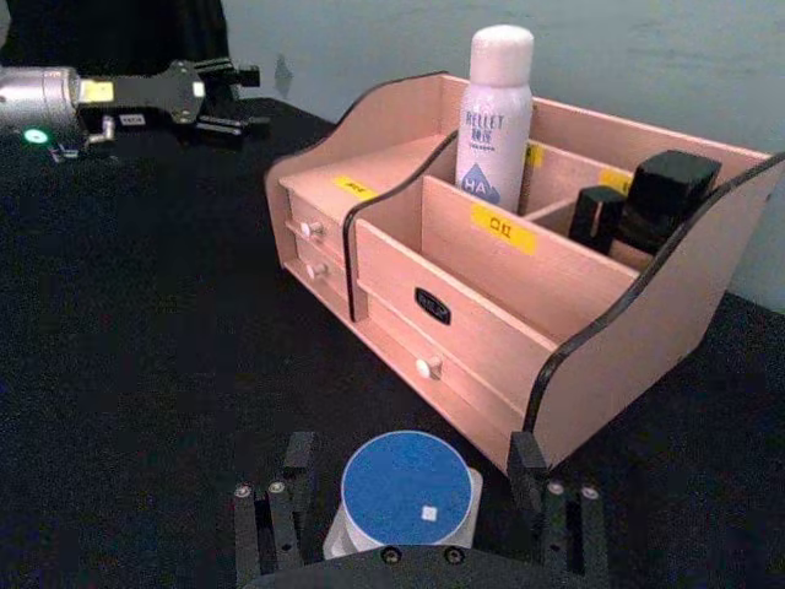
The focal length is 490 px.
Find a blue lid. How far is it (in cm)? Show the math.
Position in the image: (407, 481)
Opposite edges: (342, 488), (470, 488)
Size in the image = 470 - 342 = 128 px
Real size ≈ 5.1 cm
Depth = focal length · real size / size in the image = 490 · 5.1 / 128 = 19.5 cm
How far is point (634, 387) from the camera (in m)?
0.28
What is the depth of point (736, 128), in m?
0.35
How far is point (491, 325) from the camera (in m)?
0.23
